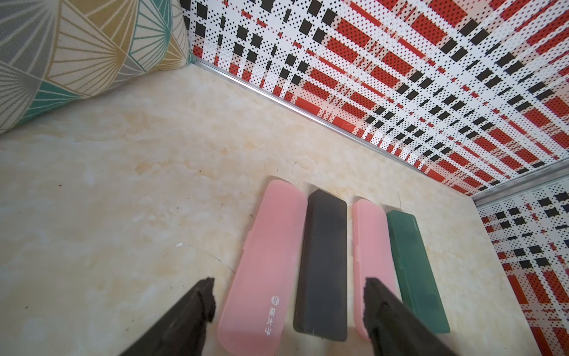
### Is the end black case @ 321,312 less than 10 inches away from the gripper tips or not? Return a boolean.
true

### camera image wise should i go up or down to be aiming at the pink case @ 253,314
down

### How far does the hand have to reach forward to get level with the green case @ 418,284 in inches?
~6.7 inches

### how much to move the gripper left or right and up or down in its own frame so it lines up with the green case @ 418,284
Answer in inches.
right: 9.0 inches, down: 9.1 inches

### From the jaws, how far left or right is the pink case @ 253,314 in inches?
left: 1.6 inches

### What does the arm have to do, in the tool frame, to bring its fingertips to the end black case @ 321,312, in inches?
right: 1.7 inches, down: 6.8 inches, forward: 3.6 inches

